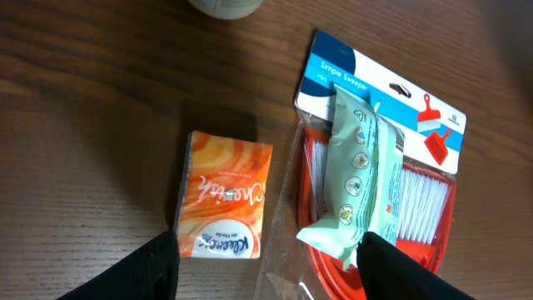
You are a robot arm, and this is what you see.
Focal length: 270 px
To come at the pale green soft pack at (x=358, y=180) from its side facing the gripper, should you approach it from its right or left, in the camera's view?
left
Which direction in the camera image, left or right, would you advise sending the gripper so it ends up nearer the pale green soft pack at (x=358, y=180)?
right
